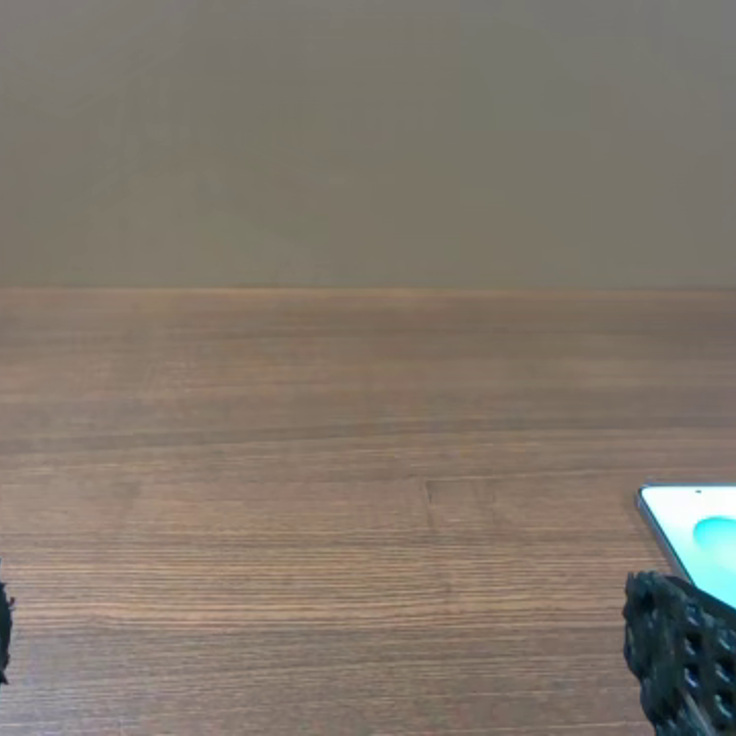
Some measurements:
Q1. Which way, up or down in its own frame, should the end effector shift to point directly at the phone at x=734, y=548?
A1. down

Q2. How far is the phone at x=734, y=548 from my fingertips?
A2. 0.319 m

